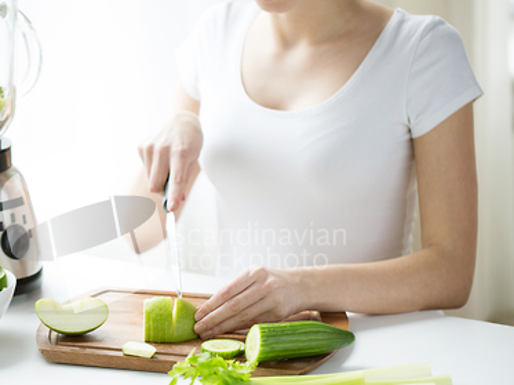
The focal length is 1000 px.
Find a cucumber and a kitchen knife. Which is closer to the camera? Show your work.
Cucumber: at (294, 340), depth ~ 106.8 cm
Kitchen knife: at (172, 243), depth ~ 123.7 cm
Compare the depths: 106.8 < 123.7
Answer: cucumber
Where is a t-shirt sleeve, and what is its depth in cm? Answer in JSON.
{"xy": [438, 77], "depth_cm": 133.9}
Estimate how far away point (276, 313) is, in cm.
116.3
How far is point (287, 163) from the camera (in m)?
1.453
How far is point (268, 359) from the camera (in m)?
1.063
